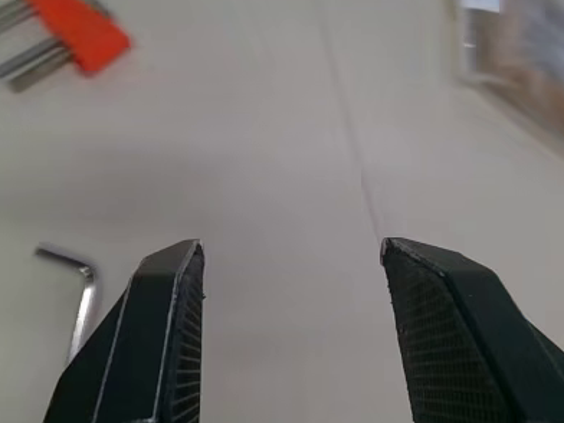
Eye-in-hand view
I want to know how far the spot at pixel (551,379) is from the camera.
Answer:
6.4 centimeters
I want to know how far the spot at pixel (383,205) is from the camera.
Answer:
33.1 centimeters
I want to know how far the spot at pixel (456,10) is from the camera.
Answer:
43.2 centimeters
